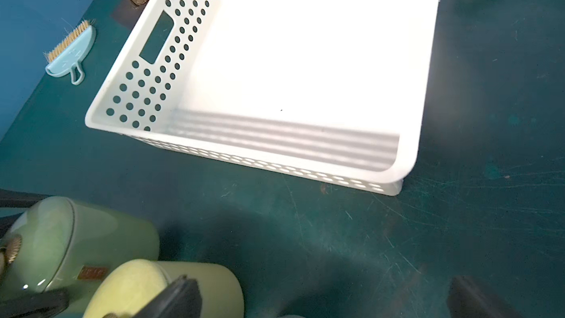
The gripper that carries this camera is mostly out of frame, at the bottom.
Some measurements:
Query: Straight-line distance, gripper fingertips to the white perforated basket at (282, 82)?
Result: 265 millimetres
